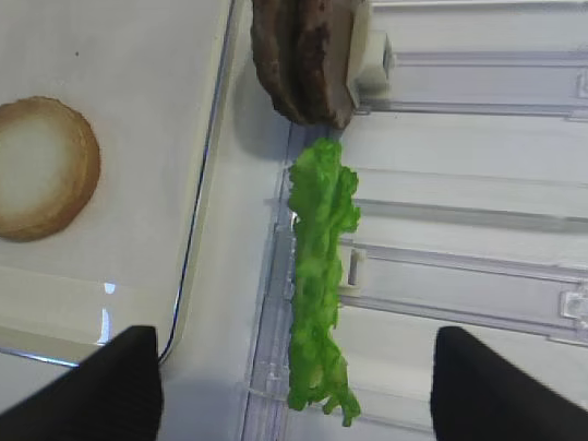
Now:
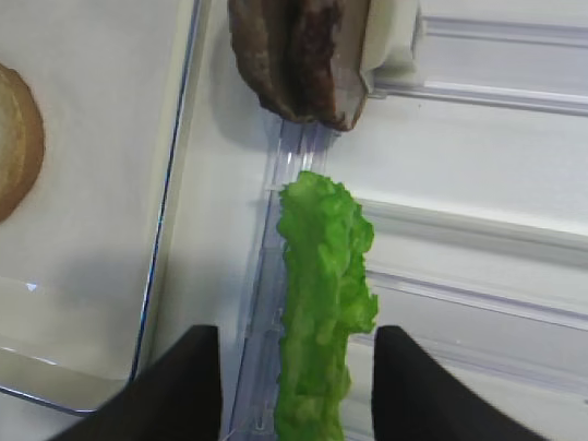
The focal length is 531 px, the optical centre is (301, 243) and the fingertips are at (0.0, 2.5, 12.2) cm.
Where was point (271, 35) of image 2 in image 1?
[280, 49]
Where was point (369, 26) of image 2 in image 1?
[351, 50]
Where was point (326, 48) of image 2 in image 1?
[319, 55]
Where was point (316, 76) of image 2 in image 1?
[313, 75]
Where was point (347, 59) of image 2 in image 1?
[336, 74]
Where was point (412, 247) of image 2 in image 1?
[397, 224]
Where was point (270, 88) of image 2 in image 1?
[280, 89]
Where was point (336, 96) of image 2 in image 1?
[328, 94]
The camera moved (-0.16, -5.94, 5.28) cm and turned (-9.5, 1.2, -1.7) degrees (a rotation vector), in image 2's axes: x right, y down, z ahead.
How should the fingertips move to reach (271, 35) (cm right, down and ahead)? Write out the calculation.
In image 1: (280, 49)
Lens distortion: small
Without the rotation = (280, 49) rotated by (9.5, -1.2, 1.7) degrees = (274, -59)
Disparity in y = -59 - 35 = -94 px
Pixels from centre = -59 - 243 = -302 px
Depth = (focal length * move down - pixels from centre * move ahead) / disparity = (531 * (-5.94) - (-302) * 5.28) / (-94) = (-3154.14 - (-1594.56)) / (-94) = -1559.58 / (-94) = 16.6 cm
Right of the camera = (x - centre x) * depth / focal length = (271 - 301) * 16.6 / 531 = -0.9 cm
Down from the camera = (y - centre y) * depth / focal length = (35 - 243) * 16.6 / 531 = -6.5 cm
Offset = (right, down, depth) - fingertips = (-0.9, -6.5, 16.6) - (0.0, 2.5, 12.2) = (-0.9, -9.0, 4.4) cm
Between the fingers? no
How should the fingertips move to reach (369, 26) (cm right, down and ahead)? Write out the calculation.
In image 1: (351, 50)
Lens distortion: small
Without the rotation = (351, 50) rotated by (9.5, -1.2, 1.7) degrees = (351, -55)
Disparity in y = -55 - 26 = -81 px
Pixels from centre = -55 - 243 = -298 px
Depth = (focal length * move down - pixels from centre * move ahead) / disparity = (531 * (-5.94) - (-298) * 5.28) / (-81) = (-3154.14 - (-1573.44)) / (-81) = -1580.7 / (-81) = 19.5 cm
Right of the camera = (x - centre x) * depth / focal length = (369 - 301) * 19.5 / 531 = 2.5 cm
Down from the camera = (y - centre y) * depth / focal length = (26 - 243) * 19.5 / 531 = -8.0 cm
Offset = (right, down, depth) - fingertips = (2.5, -8.0, 19.5) - (0.0, 2.5, 12.2) = (2.5, -10.5, 7.3) cm
Between the fingers? no
